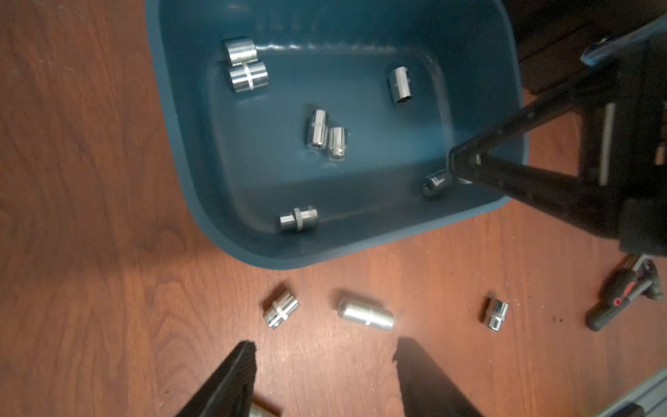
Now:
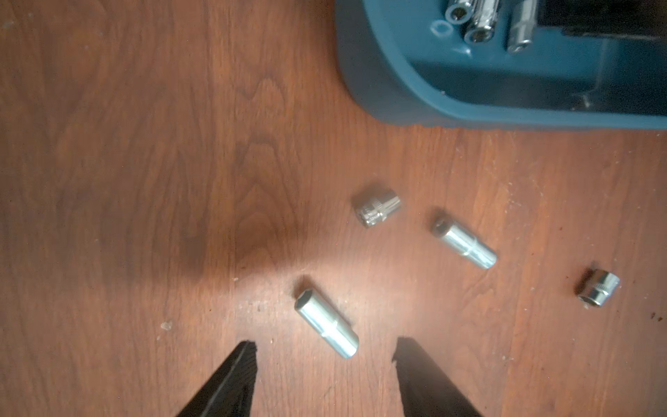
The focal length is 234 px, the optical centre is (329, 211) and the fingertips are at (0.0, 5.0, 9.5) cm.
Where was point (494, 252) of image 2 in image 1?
[393, 314]
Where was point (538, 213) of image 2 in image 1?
[429, 267]
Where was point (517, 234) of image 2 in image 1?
[415, 288]
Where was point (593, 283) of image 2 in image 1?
[490, 311]
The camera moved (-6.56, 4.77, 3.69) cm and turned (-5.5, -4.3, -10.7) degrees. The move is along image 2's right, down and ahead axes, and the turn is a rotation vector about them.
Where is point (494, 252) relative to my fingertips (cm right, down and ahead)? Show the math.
In image 1: (393, 314)
Lens distortion: small
Corrected for the turn = (393, 314) rotated by (5.5, 4.3, 10.7) degrees = (391, 301)
Shift in x = 391 - 494 = -103 px
Pixels from centre = 391 - 329 = 62 px
Depth = (focal length * move right - pixels from centre * move ahead) / shift = (234 * (-6.56) - 62 * 3.69) / (-103) = (-1535.04 - 228.78) / (-103) = -1763.82 / (-103) = 17.1 cm
Right of the camera ≈ 12.0 cm
Down from the camera ≈ 2.8 cm
Offset = (right, down, depth) - fingertips = (12.0, 2.8, 17.1) - (0.0, 5.0, 9.5) = (12.0, -2.2, 7.6) cm
Would closing now pinch that exact spot? no
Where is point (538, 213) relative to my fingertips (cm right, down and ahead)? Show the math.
In image 1: (429, 267)
Lens distortion: small
Corrected for the turn = (429, 267) rotated by (5.5, 4.3, 10.7) degrees = (438, 265)
Shift in x = 438 - 538 = -100 px
Pixels from centre = 438 - 329 = 109 px
Depth = (focal length * move right - pixels from centre * move ahead) / shift = (234 * (-6.56) - 109 * 3.69) / (-100) = (-1535.04 - 402.21) / (-100) = -1937.25 / (-100) = 19.4 cm
Right of the camera = (x - centre x) * depth / focal length = (538 - 329) * 19.4 / 234 = 17.3 cm
Down from the camera = (y - centre y) * depth / focal length = (213 - 211) * 19.4 / 234 = 0.2 cm
Offset = (right, down, depth) - fingertips = (17.3, 0.2, 19.4) - (0.0, 5.0, 9.5) = (17.3, -4.8, 9.9) cm
Would closing now pinch that exact spot? no
